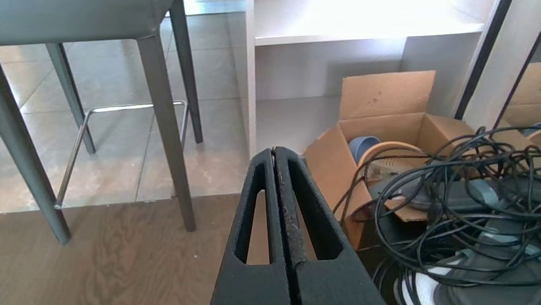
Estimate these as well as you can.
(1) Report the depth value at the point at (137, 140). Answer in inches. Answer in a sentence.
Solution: The camera's distance to the point at (137, 140) comes out to 50.7 inches.
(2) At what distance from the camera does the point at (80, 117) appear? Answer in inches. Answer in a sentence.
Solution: The camera sees the point at (80, 117) at a depth of 44.3 inches.
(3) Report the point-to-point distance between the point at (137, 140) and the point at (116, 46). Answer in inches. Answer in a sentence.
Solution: The Euclidean distance from the point at (137, 140) to the point at (116, 46) measures 40.7 inches.
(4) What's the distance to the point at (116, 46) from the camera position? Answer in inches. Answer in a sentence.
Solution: The point at (116, 46) lies at roughly 80.0 inches from the camera.
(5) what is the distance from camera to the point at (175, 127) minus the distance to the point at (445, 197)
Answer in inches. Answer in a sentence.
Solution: How much farther the point at (175, 127) is than the point at (445, 197) from the camera: 7.3 inches.
